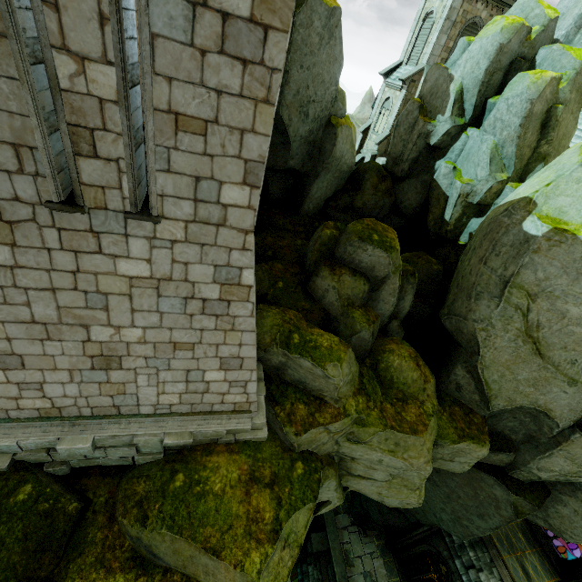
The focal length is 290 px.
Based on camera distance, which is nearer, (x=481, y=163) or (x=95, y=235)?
(x=95, y=235)

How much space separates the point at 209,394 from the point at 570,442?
407 inches

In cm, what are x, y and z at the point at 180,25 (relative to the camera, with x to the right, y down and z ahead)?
(-117, -281, 308)

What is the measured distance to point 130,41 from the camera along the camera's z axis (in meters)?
3.29

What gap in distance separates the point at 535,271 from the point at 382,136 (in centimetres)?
2244

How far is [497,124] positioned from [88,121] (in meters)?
15.1

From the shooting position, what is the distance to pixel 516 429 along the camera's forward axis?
389 inches

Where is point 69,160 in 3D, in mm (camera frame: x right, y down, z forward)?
(-2825, -1665, 3713)

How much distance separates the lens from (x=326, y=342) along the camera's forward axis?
8.45m

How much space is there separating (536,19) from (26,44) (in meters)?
18.6

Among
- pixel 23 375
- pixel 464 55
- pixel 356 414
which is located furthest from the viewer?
pixel 464 55

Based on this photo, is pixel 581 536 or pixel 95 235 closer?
pixel 95 235

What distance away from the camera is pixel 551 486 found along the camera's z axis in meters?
10.3

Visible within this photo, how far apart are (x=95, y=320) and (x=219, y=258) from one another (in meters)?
2.45

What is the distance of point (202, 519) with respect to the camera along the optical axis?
6.07 meters

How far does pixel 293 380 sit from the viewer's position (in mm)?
8375

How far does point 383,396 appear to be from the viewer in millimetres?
8984

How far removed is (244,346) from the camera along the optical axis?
6.06m

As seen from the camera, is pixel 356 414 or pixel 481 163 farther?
pixel 481 163

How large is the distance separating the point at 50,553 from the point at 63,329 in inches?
166

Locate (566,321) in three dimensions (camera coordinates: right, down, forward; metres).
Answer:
(7.45, 0.82, 7.86)

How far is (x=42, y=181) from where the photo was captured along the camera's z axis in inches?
151

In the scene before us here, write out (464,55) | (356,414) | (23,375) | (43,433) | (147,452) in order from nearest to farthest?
1. (23,375)
2. (43,433)
3. (147,452)
4. (356,414)
5. (464,55)
